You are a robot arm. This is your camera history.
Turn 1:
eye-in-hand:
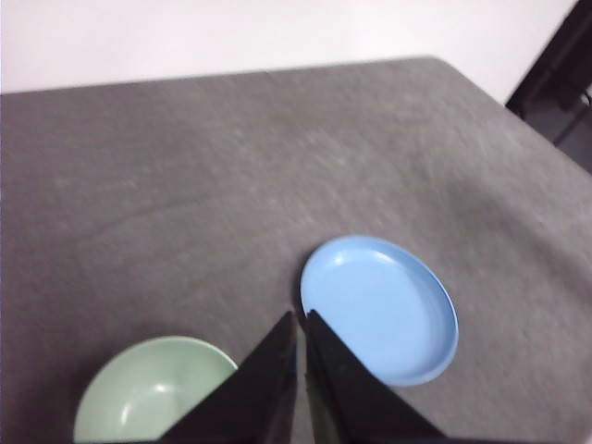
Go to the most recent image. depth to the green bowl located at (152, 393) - 392 millimeters
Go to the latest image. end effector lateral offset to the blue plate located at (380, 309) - 96 millimeters right
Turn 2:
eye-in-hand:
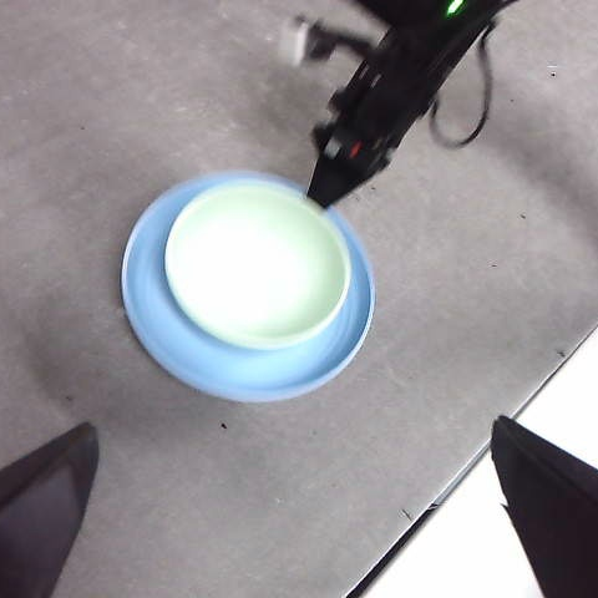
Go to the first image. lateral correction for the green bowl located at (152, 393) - 141 millimeters left
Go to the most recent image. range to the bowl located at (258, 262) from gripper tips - 349 millimeters
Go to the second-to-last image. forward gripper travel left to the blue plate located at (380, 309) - 350 millimeters
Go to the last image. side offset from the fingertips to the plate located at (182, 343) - 92 millimeters left
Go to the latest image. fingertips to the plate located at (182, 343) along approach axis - 301 millimeters
